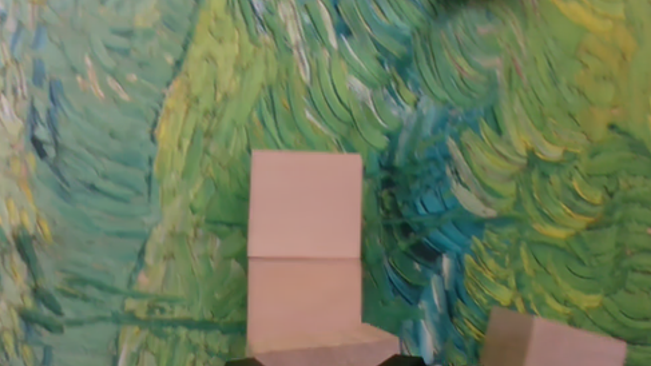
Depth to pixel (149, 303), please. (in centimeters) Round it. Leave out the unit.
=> 36
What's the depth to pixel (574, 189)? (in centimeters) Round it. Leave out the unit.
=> 41
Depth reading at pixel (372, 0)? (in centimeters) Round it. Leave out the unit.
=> 40
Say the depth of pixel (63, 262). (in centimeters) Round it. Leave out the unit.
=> 36
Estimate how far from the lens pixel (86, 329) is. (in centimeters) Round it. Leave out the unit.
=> 36
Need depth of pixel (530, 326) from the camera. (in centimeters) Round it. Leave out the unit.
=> 34
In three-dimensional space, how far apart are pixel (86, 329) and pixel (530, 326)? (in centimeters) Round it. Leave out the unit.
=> 26
